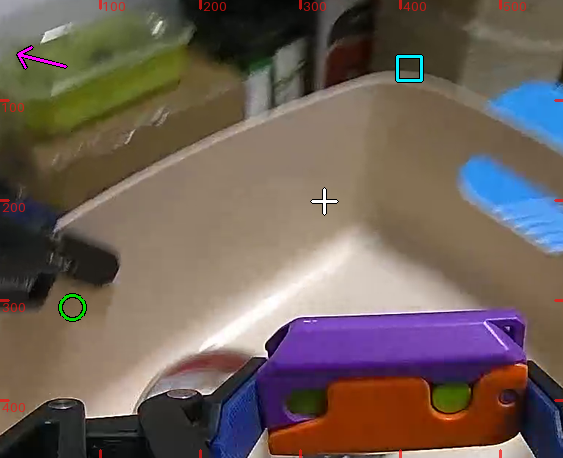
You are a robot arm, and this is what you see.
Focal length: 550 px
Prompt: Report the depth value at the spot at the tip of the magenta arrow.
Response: 80.5 centimetres

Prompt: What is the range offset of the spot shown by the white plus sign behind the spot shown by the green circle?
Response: 9.5 centimetres

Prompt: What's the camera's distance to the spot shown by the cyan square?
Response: 101.9 centimetres

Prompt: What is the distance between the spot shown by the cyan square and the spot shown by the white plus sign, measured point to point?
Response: 77.7 centimetres

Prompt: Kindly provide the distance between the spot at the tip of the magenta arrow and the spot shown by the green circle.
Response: 73.6 centimetres

